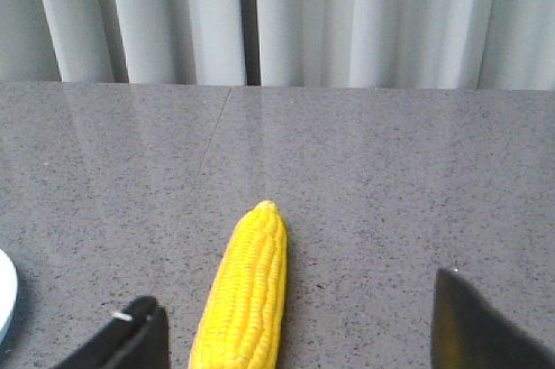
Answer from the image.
| fingertip-to-corn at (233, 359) distance | 20.2 cm |
